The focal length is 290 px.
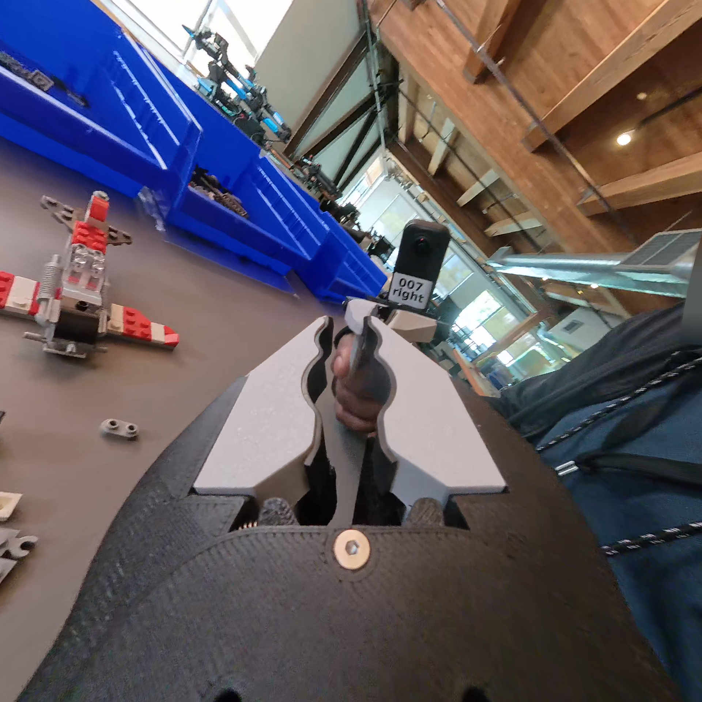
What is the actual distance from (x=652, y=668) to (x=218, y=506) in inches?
2.89

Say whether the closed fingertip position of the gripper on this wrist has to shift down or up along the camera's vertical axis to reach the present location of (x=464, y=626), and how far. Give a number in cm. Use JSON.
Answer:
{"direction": "down", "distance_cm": 5.6}

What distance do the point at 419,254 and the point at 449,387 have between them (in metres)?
0.222

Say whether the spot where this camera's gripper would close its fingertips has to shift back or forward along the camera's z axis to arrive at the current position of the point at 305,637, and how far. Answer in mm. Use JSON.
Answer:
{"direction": "back", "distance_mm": 111}

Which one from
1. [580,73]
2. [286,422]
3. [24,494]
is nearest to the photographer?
[286,422]

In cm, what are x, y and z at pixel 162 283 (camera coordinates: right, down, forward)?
(-16.2, -5.8, 25.4)

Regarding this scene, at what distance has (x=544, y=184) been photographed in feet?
13.600

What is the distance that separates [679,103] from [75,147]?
13.868ft

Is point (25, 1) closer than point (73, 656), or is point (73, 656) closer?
point (73, 656)

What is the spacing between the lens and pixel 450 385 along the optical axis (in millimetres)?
91

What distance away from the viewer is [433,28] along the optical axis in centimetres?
388.6

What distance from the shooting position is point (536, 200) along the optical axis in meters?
4.222

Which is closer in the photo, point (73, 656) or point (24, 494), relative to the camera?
point (73, 656)

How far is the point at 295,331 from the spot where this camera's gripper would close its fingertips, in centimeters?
24.0

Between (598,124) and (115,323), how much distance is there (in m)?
4.922

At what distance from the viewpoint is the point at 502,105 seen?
398.2 centimetres

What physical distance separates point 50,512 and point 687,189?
439.8 cm

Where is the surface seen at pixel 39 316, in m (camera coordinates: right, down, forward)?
(-0.154, -0.017, 0.145)

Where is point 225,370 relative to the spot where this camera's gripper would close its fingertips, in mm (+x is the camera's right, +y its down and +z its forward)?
(-100, 31, 83)

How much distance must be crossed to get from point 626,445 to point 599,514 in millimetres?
63

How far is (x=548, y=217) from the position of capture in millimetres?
4259

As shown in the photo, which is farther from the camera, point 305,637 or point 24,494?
point 24,494

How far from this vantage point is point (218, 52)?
174.1cm

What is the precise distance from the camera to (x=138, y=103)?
1.091 ft

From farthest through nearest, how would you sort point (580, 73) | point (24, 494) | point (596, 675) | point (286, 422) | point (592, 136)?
point (592, 136), point (580, 73), point (24, 494), point (286, 422), point (596, 675)

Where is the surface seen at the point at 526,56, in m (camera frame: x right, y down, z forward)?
(1.991, -3.341, 3.345)

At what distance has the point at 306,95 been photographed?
448.2 cm
